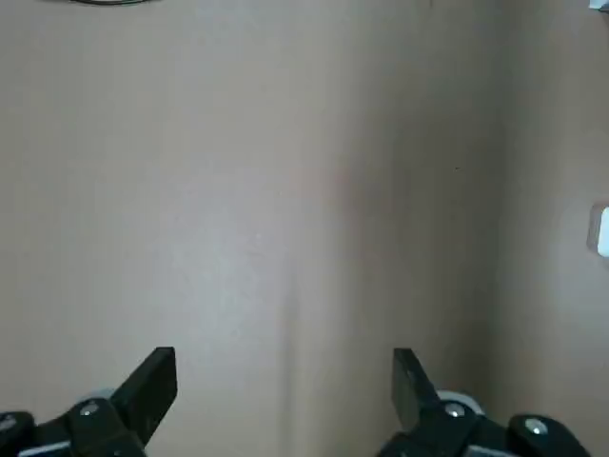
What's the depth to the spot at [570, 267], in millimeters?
Approx. 646 millimeters
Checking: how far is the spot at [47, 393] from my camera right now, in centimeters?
Approx. 63.8 centimeters
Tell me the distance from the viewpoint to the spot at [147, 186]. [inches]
Approx. 24.0 inches
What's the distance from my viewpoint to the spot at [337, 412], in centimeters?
Approx. 66.0 centimeters
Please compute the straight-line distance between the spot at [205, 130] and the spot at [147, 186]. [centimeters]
Approx. 13.3 centimeters
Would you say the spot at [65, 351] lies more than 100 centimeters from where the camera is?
No
